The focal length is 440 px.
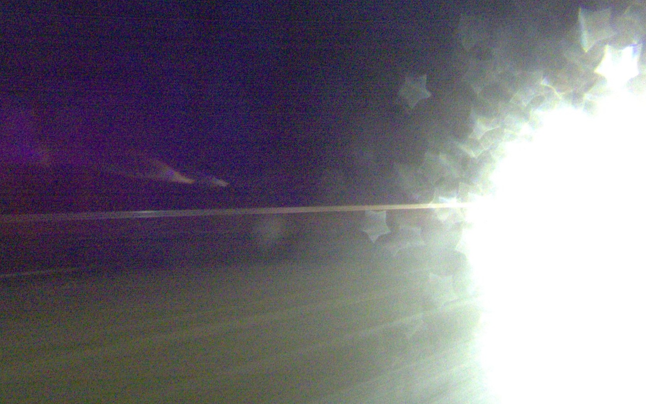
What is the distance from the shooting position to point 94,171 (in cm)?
2929

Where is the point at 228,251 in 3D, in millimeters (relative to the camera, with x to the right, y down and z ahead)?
(-2092, 1058, 9798)

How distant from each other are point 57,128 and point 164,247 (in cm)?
2089

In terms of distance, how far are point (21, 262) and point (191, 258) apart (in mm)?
3194

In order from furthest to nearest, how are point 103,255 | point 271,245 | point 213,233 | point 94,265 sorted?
point 213,233 > point 271,245 > point 103,255 > point 94,265

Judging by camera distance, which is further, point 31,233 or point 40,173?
point 40,173

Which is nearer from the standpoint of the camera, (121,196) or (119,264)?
(119,264)

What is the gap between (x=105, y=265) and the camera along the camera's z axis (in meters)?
8.13

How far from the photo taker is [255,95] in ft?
104

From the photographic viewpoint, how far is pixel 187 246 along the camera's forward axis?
1103 cm

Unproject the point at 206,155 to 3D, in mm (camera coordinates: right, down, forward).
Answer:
(-9310, -3543, 35032)

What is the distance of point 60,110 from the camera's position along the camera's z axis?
90.2 feet

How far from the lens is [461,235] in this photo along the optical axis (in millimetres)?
13410

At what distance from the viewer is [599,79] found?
221ft

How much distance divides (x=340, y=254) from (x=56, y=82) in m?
27.8

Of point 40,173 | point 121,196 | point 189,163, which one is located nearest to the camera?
point 121,196

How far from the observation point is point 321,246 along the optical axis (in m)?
10.9

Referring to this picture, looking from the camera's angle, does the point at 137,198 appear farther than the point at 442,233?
Yes

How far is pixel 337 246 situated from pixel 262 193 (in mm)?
21985

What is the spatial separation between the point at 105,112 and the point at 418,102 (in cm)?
2919

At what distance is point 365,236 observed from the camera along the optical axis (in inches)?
512

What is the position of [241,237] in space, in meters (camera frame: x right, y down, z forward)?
(-2.44, 1.01, 13.16)

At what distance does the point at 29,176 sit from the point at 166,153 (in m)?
10.7
